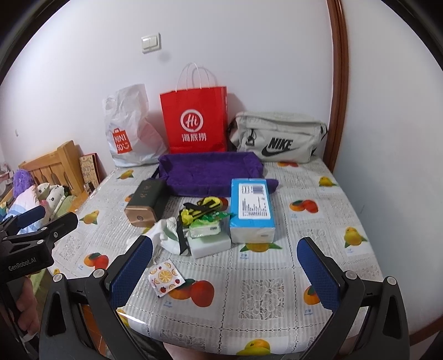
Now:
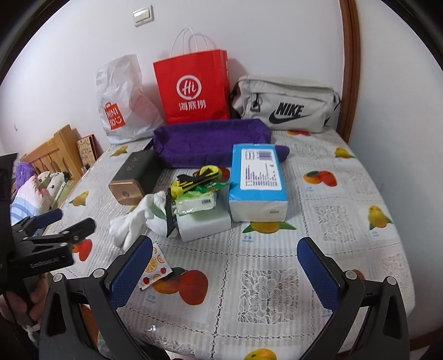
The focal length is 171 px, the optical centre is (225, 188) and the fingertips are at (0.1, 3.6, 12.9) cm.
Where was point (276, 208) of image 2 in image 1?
[266, 232]
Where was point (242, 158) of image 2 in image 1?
[240, 192]
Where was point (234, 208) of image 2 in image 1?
[234, 233]
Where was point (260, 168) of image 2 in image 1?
[254, 201]
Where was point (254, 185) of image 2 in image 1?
[249, 215]
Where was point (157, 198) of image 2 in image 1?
[169, 223]
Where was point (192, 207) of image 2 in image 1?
[202, 232]
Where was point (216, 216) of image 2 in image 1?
[219, 239]
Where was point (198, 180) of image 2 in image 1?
[204, 210]
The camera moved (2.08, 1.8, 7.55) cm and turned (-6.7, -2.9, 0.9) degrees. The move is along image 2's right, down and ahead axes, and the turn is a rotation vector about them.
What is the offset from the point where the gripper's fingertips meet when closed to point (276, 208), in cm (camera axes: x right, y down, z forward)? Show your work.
Match in image 1: (266, 232)
Lens distortion: small
Without the rotation = (266, 232) rotated by (6.7, 2.9, -0.9) degrees = (275, 211)
Shift in y = 211 − 208 = 3 px, too small to triangulate
Estimated depth ≈ 25.0 cm
Right of the camera ≈ 7.8 cm
Down from the camera ≈ 3.0 cm
Offset = (right, down, depth) − fingertips = (7.8, 3.0, 25.0) − (0.1, 3.6, 12.9) = (7.7, -0.6, 12.1) cm
Between the fingers? no
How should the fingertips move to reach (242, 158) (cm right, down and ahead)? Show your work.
Match in image 1: (240, 192)
Lens distortion: small
Without the rotation = (240, 192) rotated by (6.7, 2.9, -0.9) degrees = (249, 172)
Shift in y = 172 − 158 = 14 px
Pixels from centre = 172 − 188 = -16 px
Depth = (focal length × move down − pixels from centre × move ahead) ÷ shift = (171 × 1.8 − (-16) × 7.55) ÷ 14 = (307.8 − (-120.8)) ÷ 14 = 428.6 ÷ 14 = 30.6 cm
Right of the camera ≈ 3.2 cm
Down from the camera ≈ -5.4 cm
Offset = (right, down, depth) − fingertips = (3.2, -5.4, 30.6) − (0.1, 3.6, 12.9) = (3.1, -9.0, 17.7) cm
Between the fingers? no
